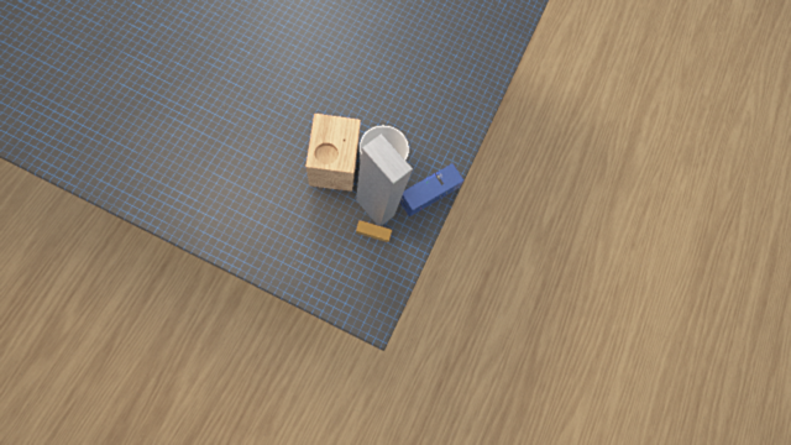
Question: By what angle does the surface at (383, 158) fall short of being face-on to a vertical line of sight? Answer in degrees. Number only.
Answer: 1

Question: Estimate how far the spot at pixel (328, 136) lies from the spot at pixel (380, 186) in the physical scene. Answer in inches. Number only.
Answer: 6

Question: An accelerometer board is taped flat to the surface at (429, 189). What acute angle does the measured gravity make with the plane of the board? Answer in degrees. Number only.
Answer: 89

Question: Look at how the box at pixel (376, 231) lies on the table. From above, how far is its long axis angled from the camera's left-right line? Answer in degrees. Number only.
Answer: 15

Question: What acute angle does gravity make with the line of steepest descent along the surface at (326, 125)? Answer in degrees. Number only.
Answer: 90

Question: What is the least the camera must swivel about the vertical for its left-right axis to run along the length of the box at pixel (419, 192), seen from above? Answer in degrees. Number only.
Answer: 32

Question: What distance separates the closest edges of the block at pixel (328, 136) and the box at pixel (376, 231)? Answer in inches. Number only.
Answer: 2

